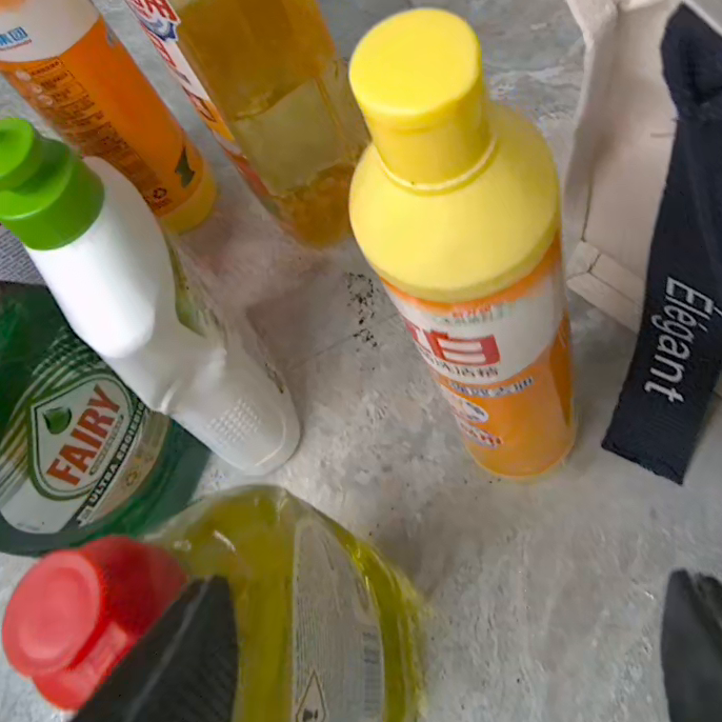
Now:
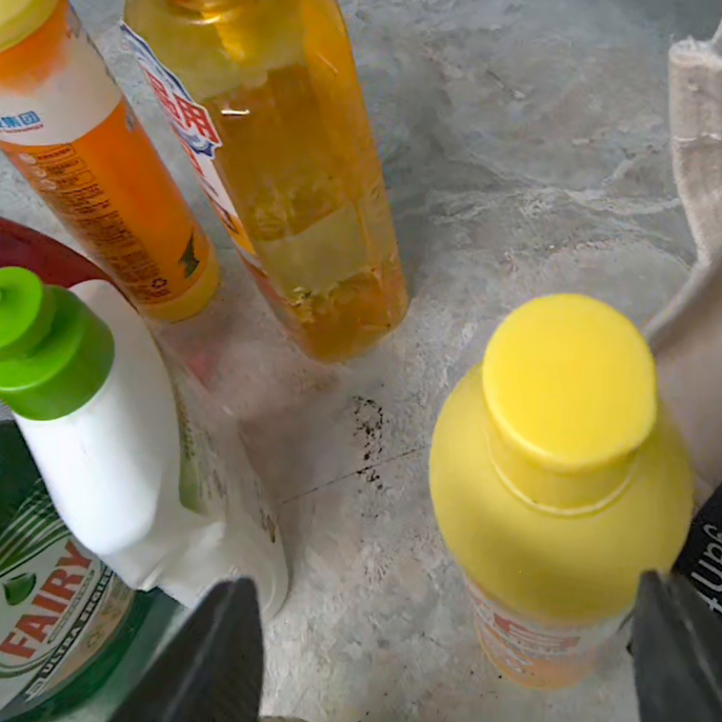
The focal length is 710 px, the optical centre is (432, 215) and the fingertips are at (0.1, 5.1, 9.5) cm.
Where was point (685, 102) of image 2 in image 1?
out of view
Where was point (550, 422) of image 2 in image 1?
[400, 88]
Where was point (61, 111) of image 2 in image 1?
[45, 25]
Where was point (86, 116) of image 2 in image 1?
[69, 30]
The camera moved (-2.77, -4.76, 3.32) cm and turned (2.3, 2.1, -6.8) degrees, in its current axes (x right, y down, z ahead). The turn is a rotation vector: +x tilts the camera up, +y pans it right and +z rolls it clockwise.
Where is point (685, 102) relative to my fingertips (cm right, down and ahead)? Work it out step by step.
Match in image 1: out of view, so can't triangulate
Depth by eye ≈ 16.2 cm
Right of the camera ≈ 5.8 cm
Down from the camera ≈ -2.4 cm
Offset = (right, down, depth) - fingertips = (5.8, -2.4, 16.2) - (0.1, 5.1, 9.5) = (5.7, -7.5, 6.7) cm
Would the fingertips close on that exact spot? no
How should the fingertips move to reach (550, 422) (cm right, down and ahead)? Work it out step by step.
Match in image 1: (400, 88)
Lens distortion: small
With the camera's turn undone = (400, 88) rotated by (-2.3, -2.1, 6.8) degrees = (388, 113)
Disparity in y = 113 - 422 = -309 px
Pixels from centre = 113 - 215 = -102 px
Depth = (focal length × move down - pixels from centre × move ahead) / disparity = (710 × (-4.76) - (-102) × 3.32) / (-309) = (-3379.6 - (-338.64)) / (-309) = -3040.96 / (-309) = 9.8 cm
Right of the camera ≈ 1.6 cm
Down from the camera ≈ 2.7 cm
Offset = (right, down, depth) - fingertips = (1.6, 2.7, 9.8) - (0.1, 5.1, 9.5) = (1.5, -2.4, 0.3) cm
Would the fingertips close on that exact spot? no
